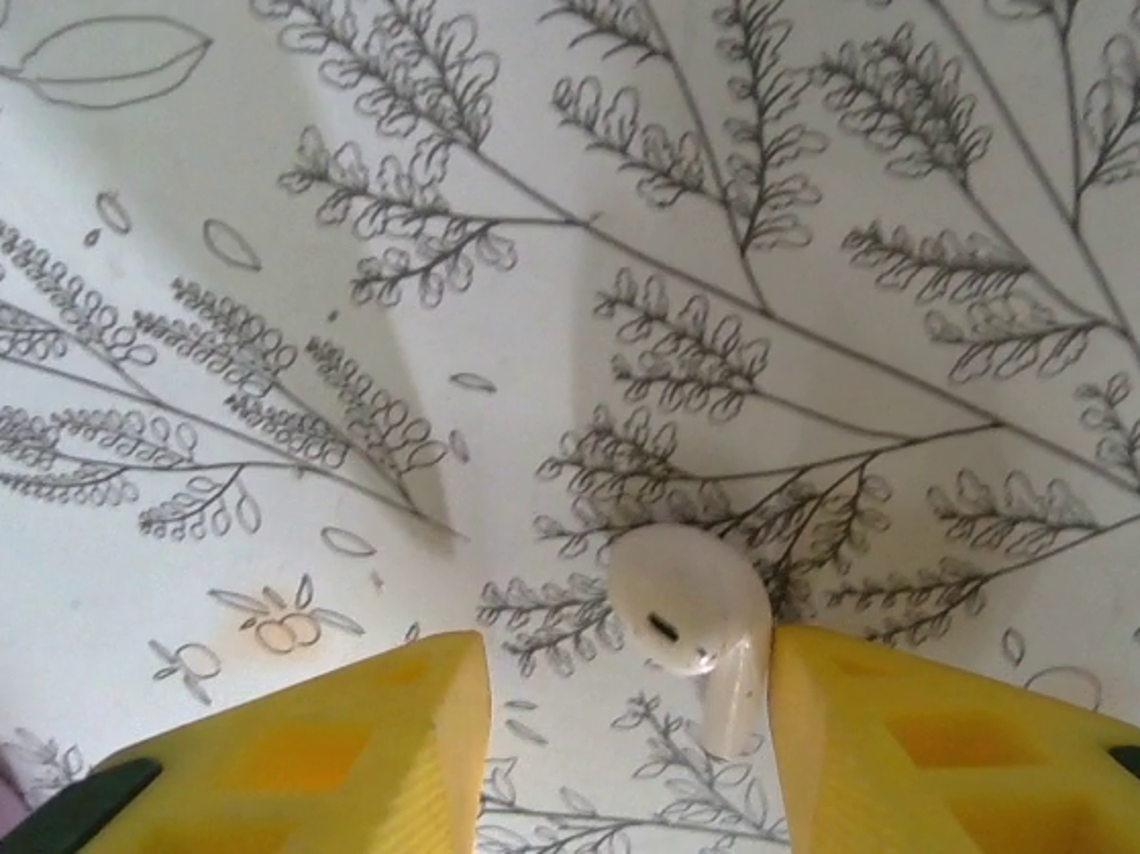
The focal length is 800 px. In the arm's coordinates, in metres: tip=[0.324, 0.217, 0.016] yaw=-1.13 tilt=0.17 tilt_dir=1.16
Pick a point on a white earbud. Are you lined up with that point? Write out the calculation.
White earbud: pixel (688, 598)
Spot straight below the gripper: (632, 646)
Offset right in the image ≈ 0.007 m
Offset up in the image ≈ 0.012 m
Image right, in the arm's axes = (cos(yaw), sin(yaw)) = (cos(-1.13), sin(-1.13)) = (0.427, -0.904)
Image up, in the arm's axes = (-sin(yaw), cos(yaw)) = (0.904, 0.427)
Move = offset right * image right + offset up * image up = 0.007 * (0.427, -0.904) + 0.012 * (0.904, 0.427) = (0.014, -0.001) m
New position = tip + move = (0.324, 0.217) + (0.014, -0.001) = (0.338, 0.216) m
Length of the move = sqrt(0.014^2 + (-0.001)^2) = 0.014 m
Lined up (within 0.02 m)? 0.014 < 0.02, so yes
